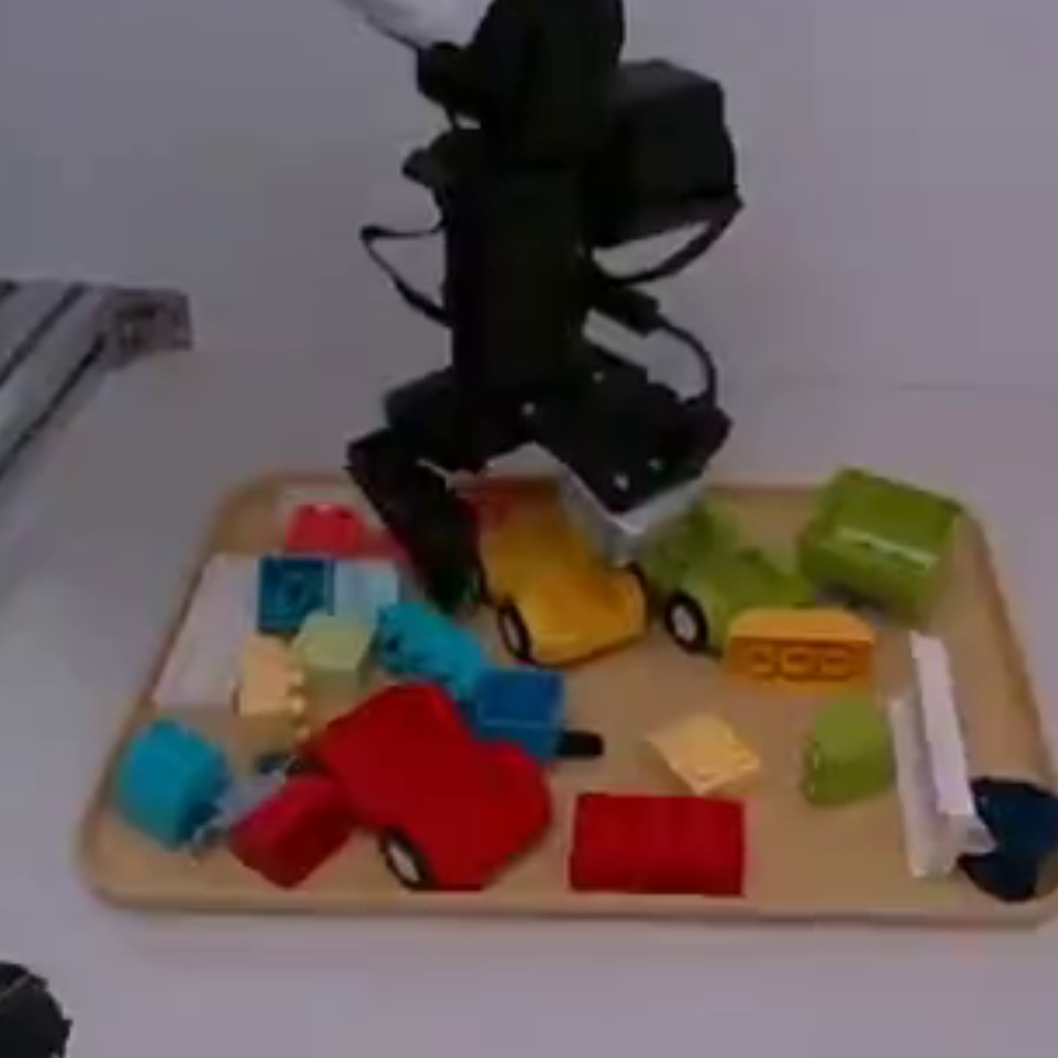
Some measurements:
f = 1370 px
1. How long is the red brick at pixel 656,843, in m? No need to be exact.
About 0.06 meters, I think.
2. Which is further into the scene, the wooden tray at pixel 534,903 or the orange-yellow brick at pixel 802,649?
The orange-yellow brick is more distant.
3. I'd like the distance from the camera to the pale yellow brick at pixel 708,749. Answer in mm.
546 millimeters or so.
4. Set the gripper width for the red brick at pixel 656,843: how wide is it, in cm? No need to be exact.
It's about 4 centimeters across.
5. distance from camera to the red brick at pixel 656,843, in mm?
Around 504 millimeters.
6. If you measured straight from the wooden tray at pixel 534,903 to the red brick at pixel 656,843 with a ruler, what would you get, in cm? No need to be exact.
Roughly 5 centimeters in a straight line.
